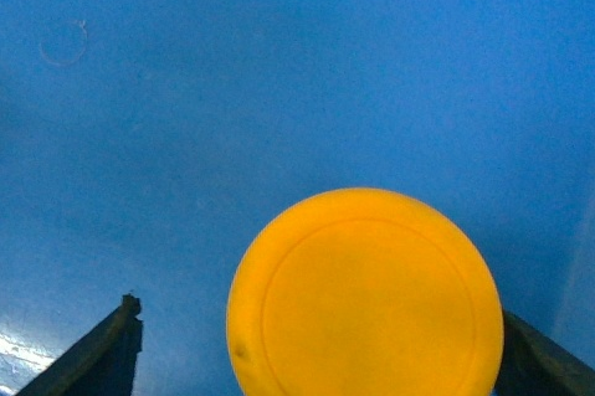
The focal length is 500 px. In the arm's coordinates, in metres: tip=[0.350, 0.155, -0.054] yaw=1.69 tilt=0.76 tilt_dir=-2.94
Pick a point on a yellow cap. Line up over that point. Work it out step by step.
Yellow cap: pixel (365, 327)
Where the gripper would land: (309, 323)
Error right in the picture ≈ 0.008 m
Error up in the picture ≈ -0.001 m
Picture right, in the arm's axes = (cos(yaw), sin(yaw)) = (cos(1.69), sin(1.69)) = (-0.119, 0.993)
Picture up, in the arm's axes = (-sin(yaw), cos(yaw)) = (-0.993, -0.119)
Move = error right · picture right + error up · picture up = 0.008 · (-0.119, 0.993) + (-0.001) · (-0.993, -0.119) = (0.000, 0.008) m
Goal = tip + move = (0.350, 0.155) + (0.000, 0.008) = (0.350, 0.163) m
Distance to move = √(0.000² + 0.008²) = 0.008 m
Lined up to begin with (within 0.02 m)? 0.008 < 0.02, so yes
